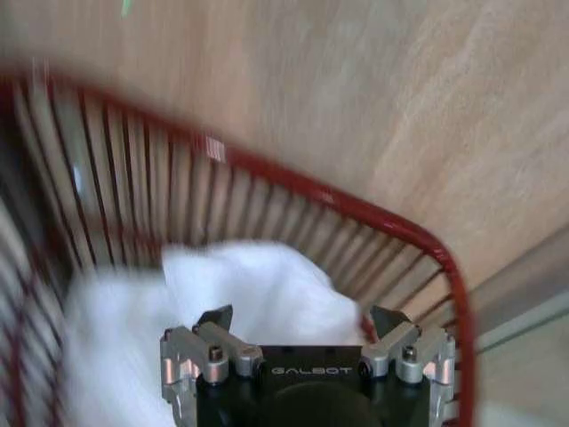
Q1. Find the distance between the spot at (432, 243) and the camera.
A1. Roughly 22.0cm from the viewpoint.

